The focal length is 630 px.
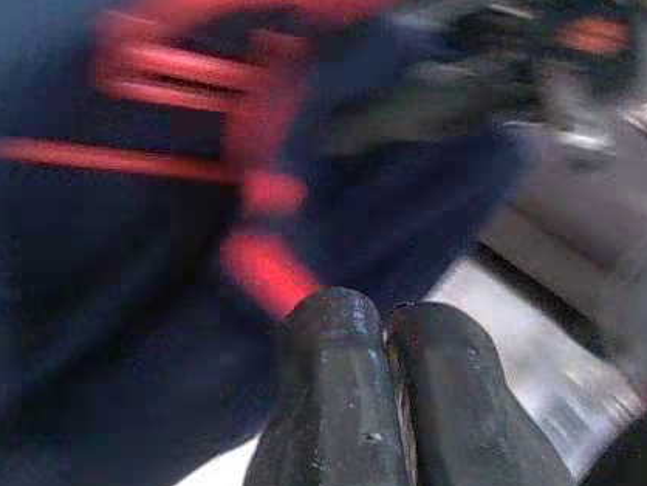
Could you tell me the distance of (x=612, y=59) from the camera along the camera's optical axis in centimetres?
16.6

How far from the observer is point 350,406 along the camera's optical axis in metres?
0.06

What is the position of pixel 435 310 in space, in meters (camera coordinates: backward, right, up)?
(-0.082, 0.015, -0.009)

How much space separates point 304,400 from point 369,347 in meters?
0.01

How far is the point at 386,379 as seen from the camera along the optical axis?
0.230ft

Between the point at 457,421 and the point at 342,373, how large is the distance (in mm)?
13

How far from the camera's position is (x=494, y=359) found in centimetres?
7.4

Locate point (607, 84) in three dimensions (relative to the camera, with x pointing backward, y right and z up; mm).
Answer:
(-170, 76, 42)

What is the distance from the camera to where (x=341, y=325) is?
0.08m

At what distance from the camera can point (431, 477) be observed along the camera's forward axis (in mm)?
61

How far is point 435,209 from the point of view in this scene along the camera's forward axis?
0.24 meters

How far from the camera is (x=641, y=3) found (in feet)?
0.48

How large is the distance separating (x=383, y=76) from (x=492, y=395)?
149 mm

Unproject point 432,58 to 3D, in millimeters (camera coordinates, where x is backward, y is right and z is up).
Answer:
(-196, 34, 57)

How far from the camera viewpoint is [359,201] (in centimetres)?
23.6

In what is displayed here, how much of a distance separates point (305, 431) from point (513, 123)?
0.16m

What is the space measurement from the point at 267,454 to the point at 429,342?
23 millimetres
